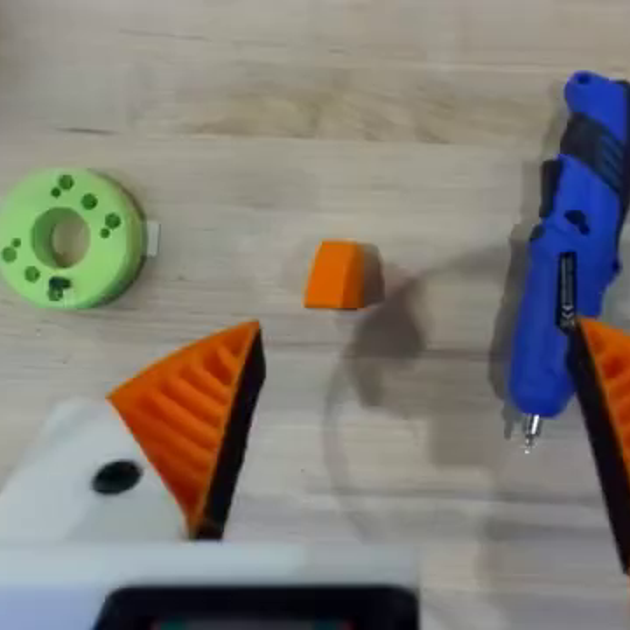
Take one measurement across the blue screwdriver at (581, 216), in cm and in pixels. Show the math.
Real size: about 19.9 cm
Edges: (545, 417), (606, 80)
Size in the image = sqrt((606 - 545)^2 + (417 - 80)^2) = 342 px
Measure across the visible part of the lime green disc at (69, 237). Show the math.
Real size: about 8.7 cm
Edges: (69, 168), (69, 308)
Size in the image = 308 - 168 = 140 px
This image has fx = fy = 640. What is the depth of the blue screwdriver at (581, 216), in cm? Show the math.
Distance from the camera = focal length * real size / size in the image = 640 * 19.9 / 342 = 37.2 cm
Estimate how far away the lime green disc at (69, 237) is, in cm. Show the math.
Distance from the camera = focal length * real size / size in the image = 640 * 8.7 / 140 = 39.8 cm
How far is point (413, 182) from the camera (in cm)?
41.0
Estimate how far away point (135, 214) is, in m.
0.405
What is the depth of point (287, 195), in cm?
41.2
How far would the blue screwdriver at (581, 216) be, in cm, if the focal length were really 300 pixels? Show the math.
Distance from the camera = focal length * real size / size in the image = 300 * 19.9 / 342 = 17.5 cm
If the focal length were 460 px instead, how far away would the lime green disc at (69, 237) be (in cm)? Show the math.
Distance from the camera = focal length * real size / size in the image = 460 * 8.7 / 140 = 28.6 cm
